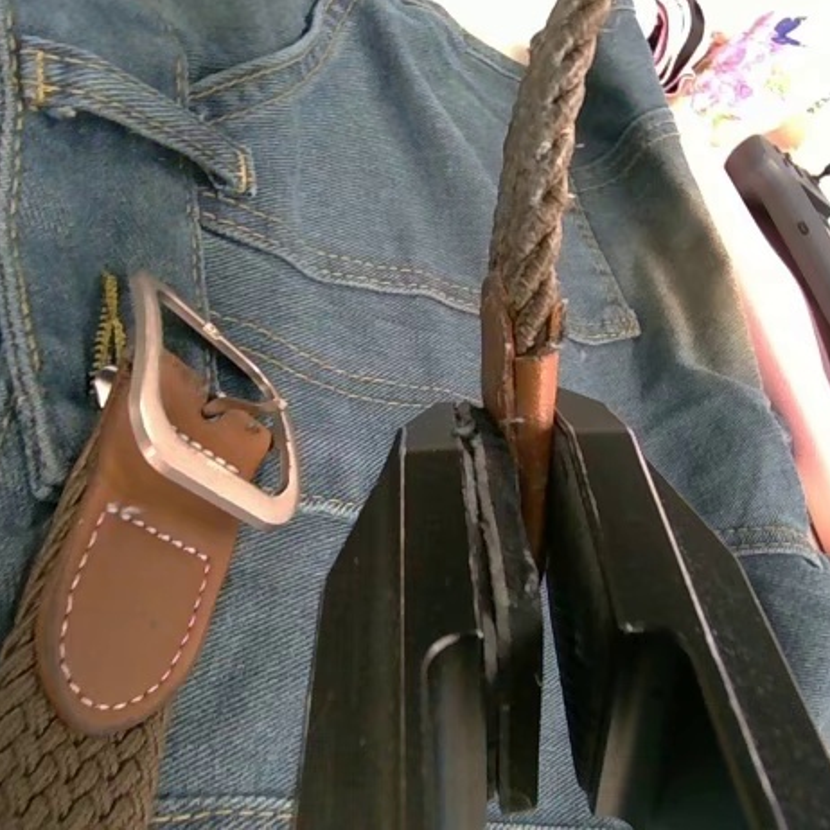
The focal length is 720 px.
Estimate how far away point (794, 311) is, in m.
0.41
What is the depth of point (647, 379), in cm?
29.6
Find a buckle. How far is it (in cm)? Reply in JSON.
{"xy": [167, 453], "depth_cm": 12.1}
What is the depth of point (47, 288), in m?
0.14
